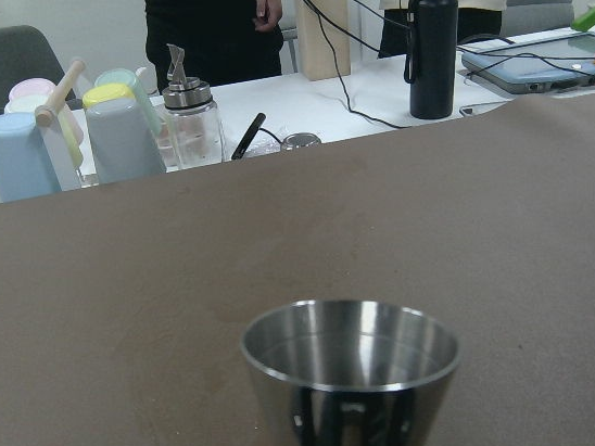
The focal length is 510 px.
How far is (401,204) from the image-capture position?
1.339 feet

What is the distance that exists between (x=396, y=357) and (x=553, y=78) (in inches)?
33.62

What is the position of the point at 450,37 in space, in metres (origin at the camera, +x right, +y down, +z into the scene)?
(0.233, -0.284, 0.779)

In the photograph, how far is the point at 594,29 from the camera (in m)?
1.101

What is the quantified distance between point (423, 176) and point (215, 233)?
189 millimetres

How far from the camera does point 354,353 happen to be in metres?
0.184

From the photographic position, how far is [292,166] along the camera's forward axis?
491mm

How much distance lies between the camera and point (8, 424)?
10.13 inches

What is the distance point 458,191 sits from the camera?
41.5cm

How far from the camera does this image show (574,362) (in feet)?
0.831

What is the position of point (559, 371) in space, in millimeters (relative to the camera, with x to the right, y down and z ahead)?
(131, 74, 250)

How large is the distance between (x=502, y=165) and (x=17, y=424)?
0.407 meters

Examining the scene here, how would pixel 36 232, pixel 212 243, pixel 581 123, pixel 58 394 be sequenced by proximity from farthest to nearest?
pixel 581 123
pixel 36 232
pixel 212 243
pixel 58 394

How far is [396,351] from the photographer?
0.601ft

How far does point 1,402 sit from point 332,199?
10.74 inches

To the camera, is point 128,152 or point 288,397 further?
point 128,152

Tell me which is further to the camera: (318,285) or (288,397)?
(318,285)

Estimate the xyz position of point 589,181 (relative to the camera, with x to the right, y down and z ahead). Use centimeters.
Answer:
(23.5, -3.3, 40.7)

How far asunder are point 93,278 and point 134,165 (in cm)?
19.9

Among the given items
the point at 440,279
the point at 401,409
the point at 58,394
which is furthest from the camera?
the point at 440,279

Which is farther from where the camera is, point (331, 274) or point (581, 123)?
point (581, 123)

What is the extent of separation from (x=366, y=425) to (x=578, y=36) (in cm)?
118.7

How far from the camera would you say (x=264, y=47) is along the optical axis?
1439mm
